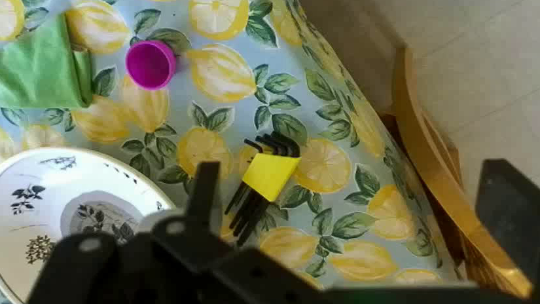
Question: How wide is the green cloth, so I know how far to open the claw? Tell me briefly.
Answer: Close to 103 mm.

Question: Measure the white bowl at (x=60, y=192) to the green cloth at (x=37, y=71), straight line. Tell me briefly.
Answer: About 179 mm apart.

